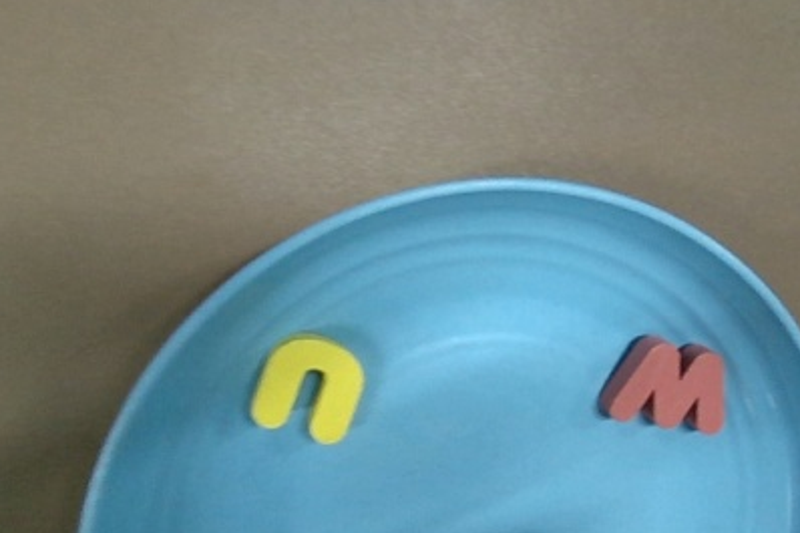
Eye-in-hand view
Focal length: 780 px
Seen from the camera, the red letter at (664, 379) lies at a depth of 21.2 cm.
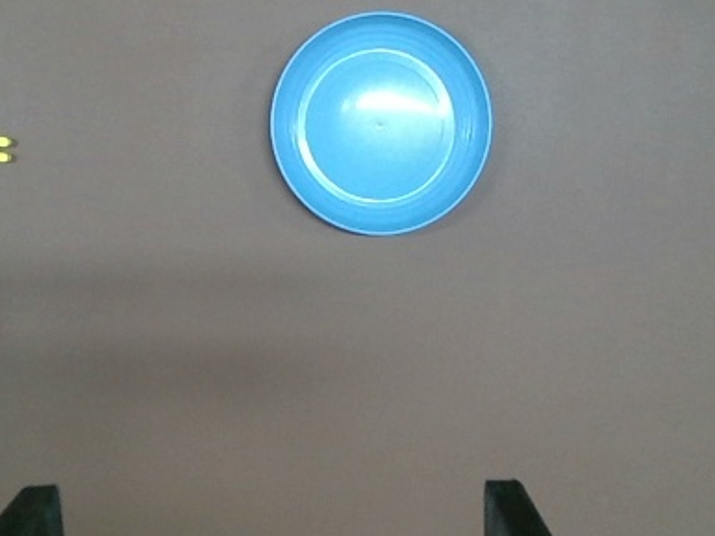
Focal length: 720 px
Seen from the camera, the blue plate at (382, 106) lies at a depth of 65.9 cm.
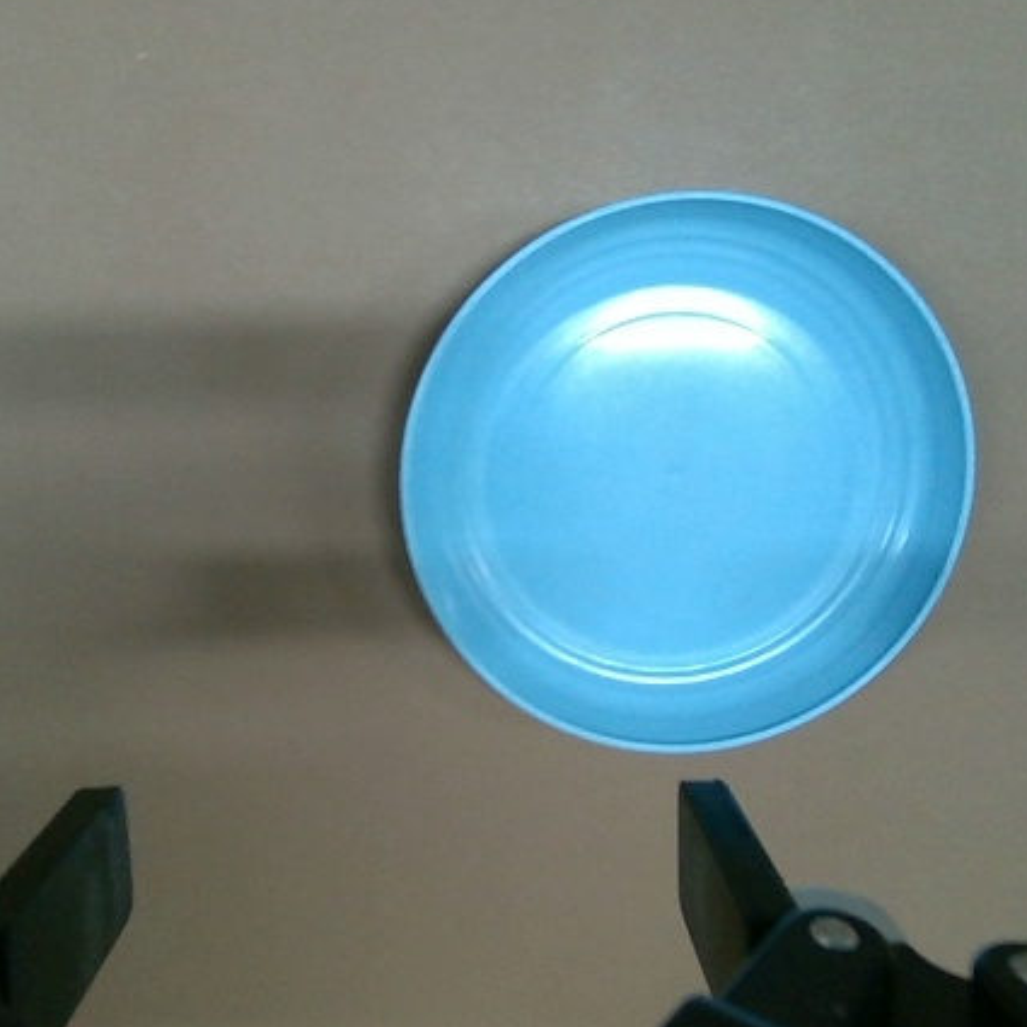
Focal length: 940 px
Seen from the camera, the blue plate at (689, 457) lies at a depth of 34.1 cm.
